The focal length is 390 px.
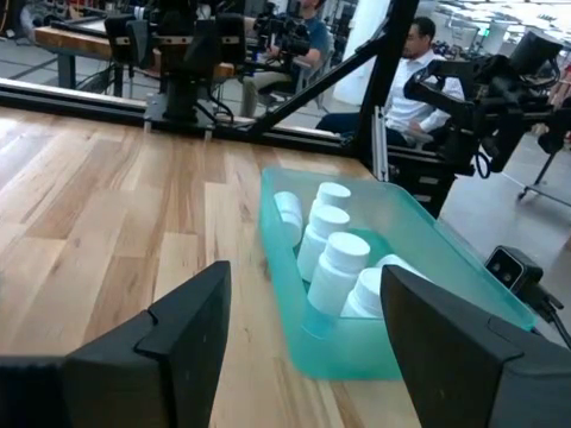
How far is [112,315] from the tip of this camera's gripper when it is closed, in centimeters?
23.8

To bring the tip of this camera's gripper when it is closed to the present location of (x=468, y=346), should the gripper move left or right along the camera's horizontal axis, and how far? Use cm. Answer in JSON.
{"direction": "right", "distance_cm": 2.5}

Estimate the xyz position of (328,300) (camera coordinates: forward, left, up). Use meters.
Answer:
(0.335, -0.037, -0.075)

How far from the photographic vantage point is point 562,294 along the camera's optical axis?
244.5 cm

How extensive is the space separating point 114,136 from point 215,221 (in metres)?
0.301

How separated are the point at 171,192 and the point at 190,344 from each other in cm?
45.0

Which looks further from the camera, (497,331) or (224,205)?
(224,205)

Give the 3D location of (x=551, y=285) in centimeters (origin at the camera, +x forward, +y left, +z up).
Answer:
(251.5, -172.3, -46.7)

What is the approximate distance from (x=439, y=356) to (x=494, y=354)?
1.7cm

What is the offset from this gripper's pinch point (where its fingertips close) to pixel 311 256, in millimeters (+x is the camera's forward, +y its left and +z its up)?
(261, -17, -20)

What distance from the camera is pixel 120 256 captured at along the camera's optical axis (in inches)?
14.08

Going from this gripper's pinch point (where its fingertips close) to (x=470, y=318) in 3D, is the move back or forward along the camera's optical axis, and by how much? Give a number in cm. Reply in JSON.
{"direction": "back", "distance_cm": 3.6}

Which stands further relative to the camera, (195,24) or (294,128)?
(294,128)

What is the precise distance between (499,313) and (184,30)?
0.505m

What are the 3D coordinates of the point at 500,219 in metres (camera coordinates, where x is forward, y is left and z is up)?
(3.392, -1.873, -0.047)

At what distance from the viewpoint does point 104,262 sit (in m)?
0.345

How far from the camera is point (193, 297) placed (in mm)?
80

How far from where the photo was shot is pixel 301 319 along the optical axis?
27.0 cm

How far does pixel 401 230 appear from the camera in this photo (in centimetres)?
48.8

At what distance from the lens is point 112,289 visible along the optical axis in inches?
12.49

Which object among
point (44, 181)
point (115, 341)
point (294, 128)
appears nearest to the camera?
point (115, 341)

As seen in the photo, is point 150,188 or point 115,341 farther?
point 150,188

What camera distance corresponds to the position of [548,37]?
0.708 m

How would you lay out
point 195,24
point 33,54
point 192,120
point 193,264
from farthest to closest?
point 33,54, point 192,120, point 195,24, point 193,264

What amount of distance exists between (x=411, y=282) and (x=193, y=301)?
0.051 meters

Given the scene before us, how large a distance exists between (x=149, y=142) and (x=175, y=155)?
62 millimetres

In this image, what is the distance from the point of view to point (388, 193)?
503 mm
